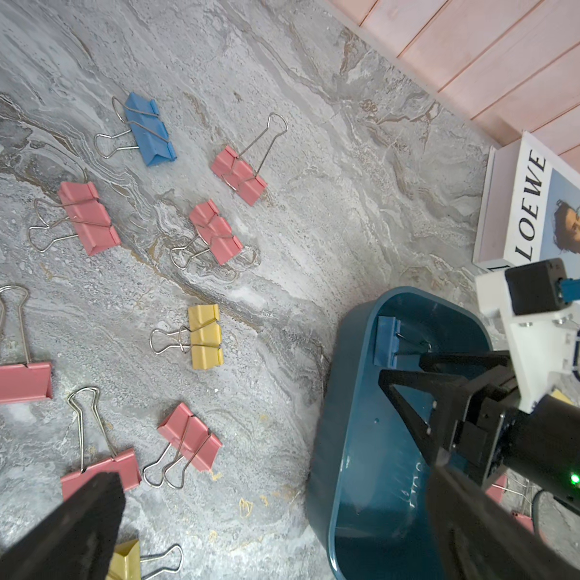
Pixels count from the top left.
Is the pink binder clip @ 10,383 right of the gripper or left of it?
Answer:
Left.
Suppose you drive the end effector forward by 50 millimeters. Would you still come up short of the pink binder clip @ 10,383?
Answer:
Yes.
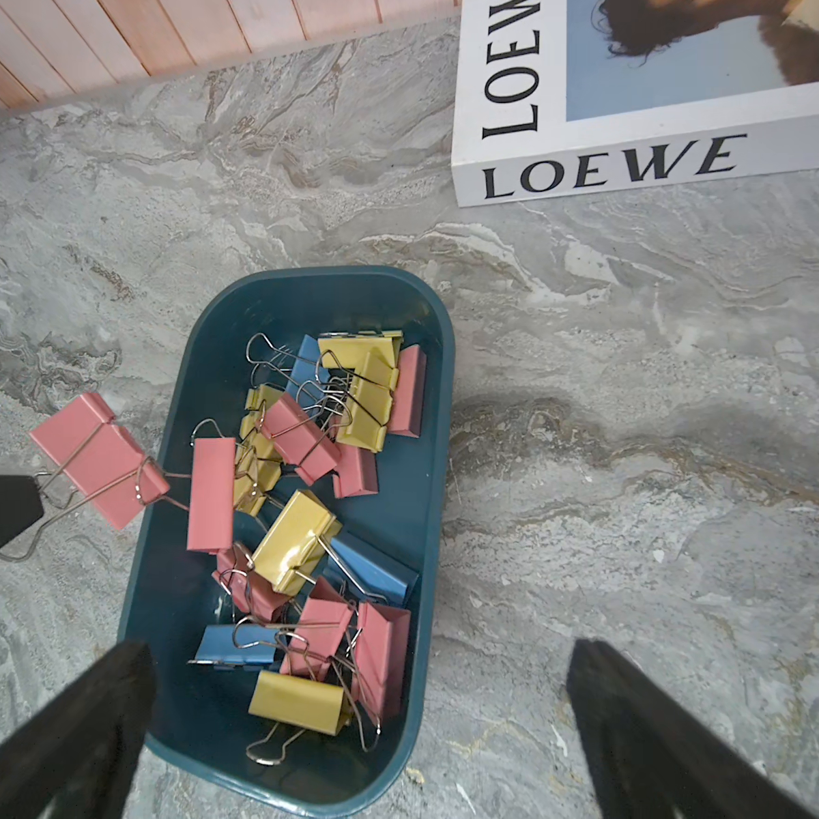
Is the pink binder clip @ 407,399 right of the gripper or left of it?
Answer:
Right.
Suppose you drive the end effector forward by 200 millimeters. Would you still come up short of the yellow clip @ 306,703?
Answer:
No.
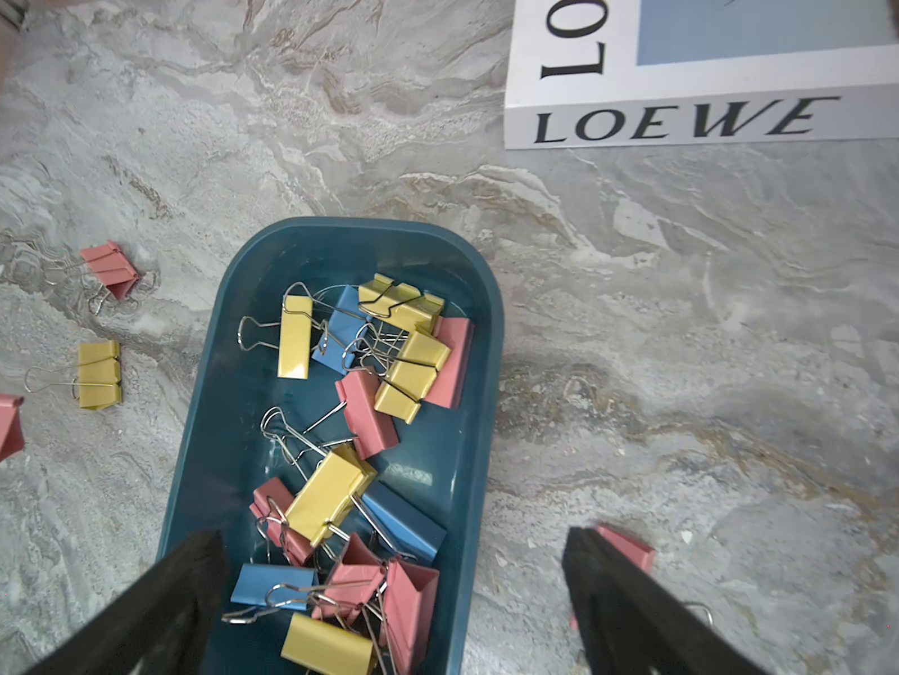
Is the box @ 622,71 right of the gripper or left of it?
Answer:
Right.
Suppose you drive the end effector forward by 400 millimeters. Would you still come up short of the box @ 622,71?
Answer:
No.
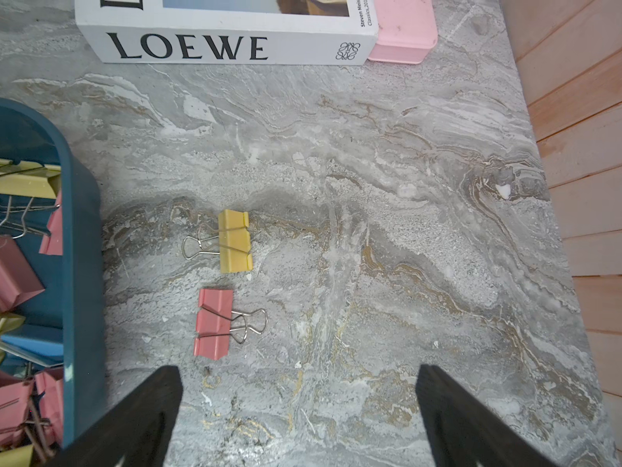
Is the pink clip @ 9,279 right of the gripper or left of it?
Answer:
Left.
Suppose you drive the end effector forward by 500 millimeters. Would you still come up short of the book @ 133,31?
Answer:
No.
